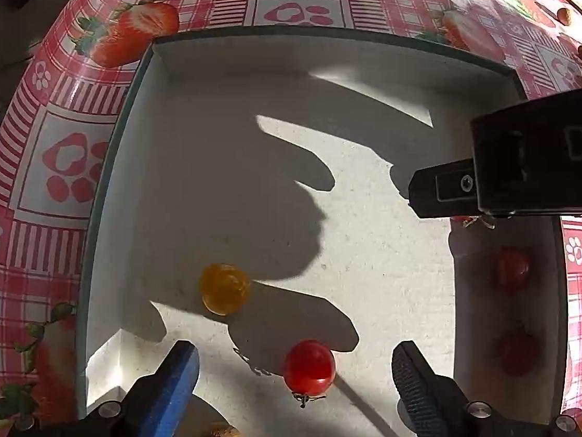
To reach the red tomato at column 309, row 367, which way would the tray at column 125, row 197 need to slide across the image, right or left?
[a] left
[b] right
b
Which direction in the image, down or up, should the red tomato at column 309, row 367 be moved toward the tray at column 125, row 197?
[a] down
[b] up
b
Does the red tomato at column 309, row 367 have a width smaller than 4 centimetres?
[a] No
[b] Yes
b
